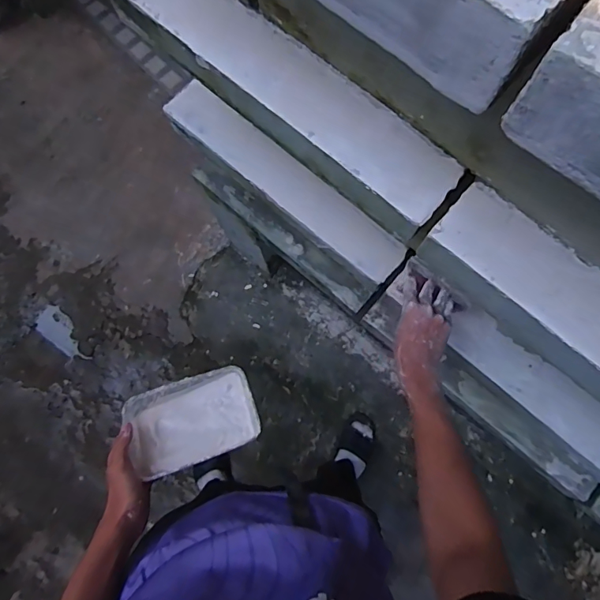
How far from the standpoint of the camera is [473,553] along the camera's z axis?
42.0 centimetres

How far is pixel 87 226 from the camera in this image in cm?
167.7

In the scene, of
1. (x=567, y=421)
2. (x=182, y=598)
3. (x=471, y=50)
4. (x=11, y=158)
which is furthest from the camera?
(x=11, y=158)

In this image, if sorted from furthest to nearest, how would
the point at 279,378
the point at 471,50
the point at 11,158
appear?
the point at 11,158 → the point at 279,378 → the point at 471,50

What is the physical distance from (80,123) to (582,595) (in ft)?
7.69

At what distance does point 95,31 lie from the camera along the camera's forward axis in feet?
5.79

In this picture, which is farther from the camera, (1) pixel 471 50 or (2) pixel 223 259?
(2) pixel 223 259

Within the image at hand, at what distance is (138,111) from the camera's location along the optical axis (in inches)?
70.39

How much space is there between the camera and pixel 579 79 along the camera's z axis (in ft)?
0.74

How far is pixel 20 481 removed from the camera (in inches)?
56.66

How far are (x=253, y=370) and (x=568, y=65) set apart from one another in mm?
1359

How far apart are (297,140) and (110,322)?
49.05 inches

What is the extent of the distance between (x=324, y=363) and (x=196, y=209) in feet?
2.42

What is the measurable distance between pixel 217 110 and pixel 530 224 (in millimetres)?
577

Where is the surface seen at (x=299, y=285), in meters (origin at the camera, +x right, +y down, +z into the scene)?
(-0.001, -0.050, 1.542)

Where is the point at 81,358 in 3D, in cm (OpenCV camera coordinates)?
(-75.0, 20.2, 155.0)

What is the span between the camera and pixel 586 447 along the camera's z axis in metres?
0.71

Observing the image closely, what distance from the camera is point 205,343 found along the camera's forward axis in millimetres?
1550

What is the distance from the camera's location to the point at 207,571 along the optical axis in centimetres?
43.9

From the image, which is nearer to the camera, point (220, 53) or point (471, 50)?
point (471, 50)

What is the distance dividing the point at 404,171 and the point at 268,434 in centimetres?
114.6

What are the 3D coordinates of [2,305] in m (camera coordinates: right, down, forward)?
(-1.045, 0.021, 1.586)

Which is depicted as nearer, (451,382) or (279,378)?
(451,382)
